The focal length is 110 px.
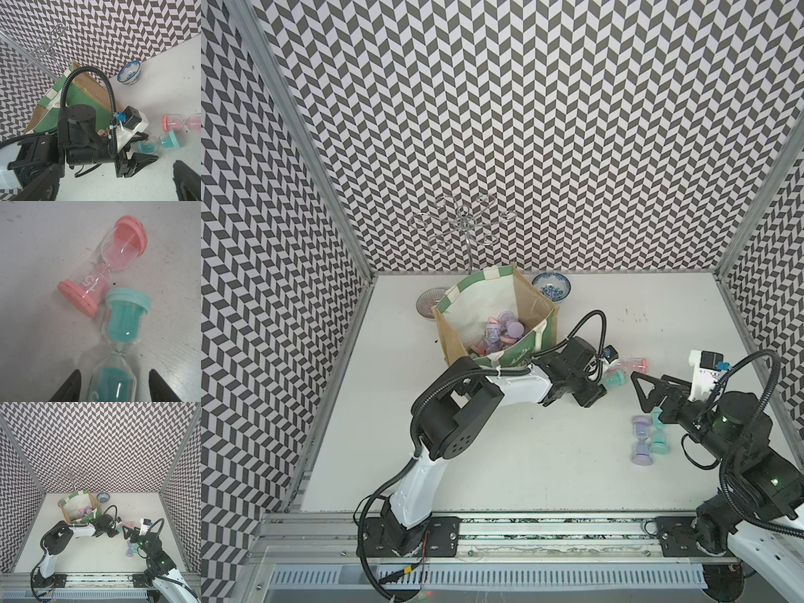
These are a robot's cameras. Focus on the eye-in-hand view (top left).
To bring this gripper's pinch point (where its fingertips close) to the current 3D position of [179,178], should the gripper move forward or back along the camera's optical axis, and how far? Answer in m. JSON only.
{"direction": "back", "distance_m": 0.019}

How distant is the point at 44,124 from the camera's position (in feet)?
1.019

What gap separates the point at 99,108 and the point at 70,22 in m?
0.455

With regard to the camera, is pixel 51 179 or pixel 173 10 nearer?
pixel 51 179

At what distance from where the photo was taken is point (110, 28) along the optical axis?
52.2 cm

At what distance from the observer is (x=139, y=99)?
16.69 inches

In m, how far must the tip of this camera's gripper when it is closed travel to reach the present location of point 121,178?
0.261

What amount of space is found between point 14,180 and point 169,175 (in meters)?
0.300

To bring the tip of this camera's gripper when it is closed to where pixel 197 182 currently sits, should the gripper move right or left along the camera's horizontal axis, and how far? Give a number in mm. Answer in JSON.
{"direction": "right", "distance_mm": 49}

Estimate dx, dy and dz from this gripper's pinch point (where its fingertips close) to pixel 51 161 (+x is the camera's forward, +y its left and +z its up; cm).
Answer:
(10.2, 9.2, -4.4)

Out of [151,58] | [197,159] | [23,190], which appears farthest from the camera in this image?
[151,58]

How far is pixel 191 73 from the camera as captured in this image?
340 millimetres

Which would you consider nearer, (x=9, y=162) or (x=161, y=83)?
(x=9, y=162)

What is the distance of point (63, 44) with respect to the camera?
672 millimetres

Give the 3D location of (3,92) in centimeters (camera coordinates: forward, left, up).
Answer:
(67.5, 54.1, 4.1)

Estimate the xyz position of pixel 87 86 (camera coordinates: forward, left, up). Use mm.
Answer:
(333, 36, 36)

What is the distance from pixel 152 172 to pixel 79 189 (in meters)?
0.257

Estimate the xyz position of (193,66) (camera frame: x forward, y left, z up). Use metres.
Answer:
(0.353, -0.311, 0.109)

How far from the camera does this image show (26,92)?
75.9 centimetres

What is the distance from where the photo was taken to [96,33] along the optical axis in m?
0.560

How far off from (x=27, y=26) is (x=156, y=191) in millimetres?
875

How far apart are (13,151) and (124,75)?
49.9cm

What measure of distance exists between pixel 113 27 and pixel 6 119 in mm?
725

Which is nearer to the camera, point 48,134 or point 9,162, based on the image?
point 9,162

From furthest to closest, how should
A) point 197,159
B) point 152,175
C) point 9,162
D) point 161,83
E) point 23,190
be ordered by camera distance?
point 161,83 > point 152,175 > point 197,159 > point 9,162 > point 23,190

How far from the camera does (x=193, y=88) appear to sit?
31.0cm

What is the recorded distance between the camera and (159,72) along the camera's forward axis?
43.6cm
